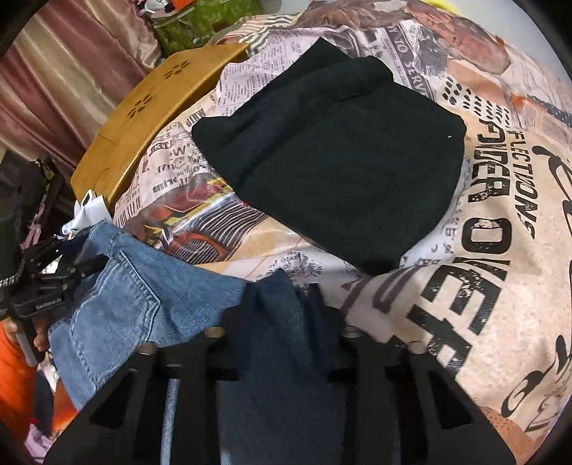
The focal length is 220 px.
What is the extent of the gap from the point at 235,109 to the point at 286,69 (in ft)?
0.279

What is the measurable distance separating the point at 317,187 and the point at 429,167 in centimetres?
10.6

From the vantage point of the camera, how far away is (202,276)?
0.480 feet

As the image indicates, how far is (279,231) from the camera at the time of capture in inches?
7.69

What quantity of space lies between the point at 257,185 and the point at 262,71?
0.174 metres

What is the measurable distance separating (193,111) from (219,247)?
20.7 centimetres

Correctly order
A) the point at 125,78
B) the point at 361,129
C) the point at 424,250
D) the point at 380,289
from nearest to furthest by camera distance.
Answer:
the point at 380,289, the point at 424,250, the point at 361,129, the point at 125,78

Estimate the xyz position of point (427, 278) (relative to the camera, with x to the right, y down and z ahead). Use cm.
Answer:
(7.9, 2.2, 9.7)

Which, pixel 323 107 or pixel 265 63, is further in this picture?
pixel 265 63

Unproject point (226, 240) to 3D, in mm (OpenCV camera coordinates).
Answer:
(-50, 2, 203)

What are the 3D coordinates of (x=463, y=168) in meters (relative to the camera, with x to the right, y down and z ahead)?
(0.179, -0.067, 0.151)

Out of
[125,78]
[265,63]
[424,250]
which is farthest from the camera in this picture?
[125,78]

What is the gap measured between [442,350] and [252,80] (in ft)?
1.102

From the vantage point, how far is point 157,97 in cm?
36.4

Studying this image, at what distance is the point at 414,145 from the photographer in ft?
0.563

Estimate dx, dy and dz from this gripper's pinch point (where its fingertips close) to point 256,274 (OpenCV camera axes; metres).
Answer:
(-0.019, -0.008, 0.041)

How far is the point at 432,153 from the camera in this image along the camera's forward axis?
6.31 inches

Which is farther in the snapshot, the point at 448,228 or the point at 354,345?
the point at 448,228

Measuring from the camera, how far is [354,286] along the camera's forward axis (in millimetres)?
119

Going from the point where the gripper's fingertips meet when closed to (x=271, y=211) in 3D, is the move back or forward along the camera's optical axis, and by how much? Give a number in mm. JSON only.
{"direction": "forward", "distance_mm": 71}

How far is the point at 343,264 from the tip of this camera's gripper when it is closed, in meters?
0.060

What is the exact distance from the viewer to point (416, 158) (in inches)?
6.49

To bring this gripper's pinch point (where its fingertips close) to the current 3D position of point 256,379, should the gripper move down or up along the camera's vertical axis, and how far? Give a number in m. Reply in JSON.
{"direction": "down", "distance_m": 0.036}

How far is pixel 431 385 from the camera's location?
0.155ft

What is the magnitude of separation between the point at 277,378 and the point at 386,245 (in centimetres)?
10.9

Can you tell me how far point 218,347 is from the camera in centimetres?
7.1

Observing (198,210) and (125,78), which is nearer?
(198,210)
